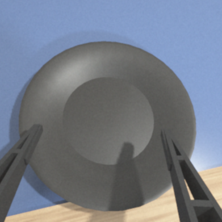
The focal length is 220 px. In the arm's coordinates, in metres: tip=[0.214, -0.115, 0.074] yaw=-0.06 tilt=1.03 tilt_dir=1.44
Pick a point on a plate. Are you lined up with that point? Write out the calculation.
Plate: at (106, 124)
Going straight down, the gripper lands at: (98, 141)
Offset right in the picture ≈ 0.005 m
Offset up in the picture ≈ 0.014 m
Picture right, in the arm's axes = (cos(yaw), sin(yaw)) = (cos(-0.06), sin(-0.06)) = (0.998, -0.060)
Picture up, in the arm's axes = (-sin(yaw), cos(yaw)) = (0.060, 0.998)
Move = offset right × picture right + offset up × picture up = 0.005 × (0.998, -0.060) + 0.014 × (0.060, 0.998) = (0.006, 0.014) m
Target = tip + move = (0.214, -0.115) + (0.006, 0.014) = (0.220, -0.101) m
Distance to move = √(0.006² + 0.014²) = 0.015 m
Lined up (within 0.02 m)? 0.015 < 0.02, so yes
